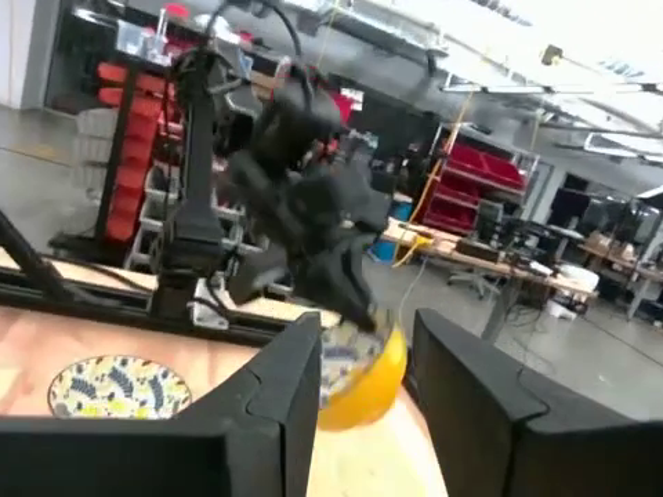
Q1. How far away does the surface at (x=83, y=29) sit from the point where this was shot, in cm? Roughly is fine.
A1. 463 cm

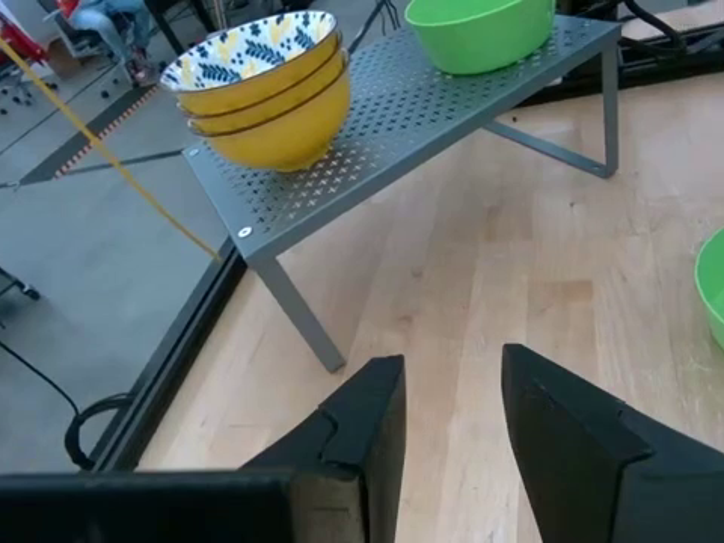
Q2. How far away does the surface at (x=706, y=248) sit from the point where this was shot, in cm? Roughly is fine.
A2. 28 cm

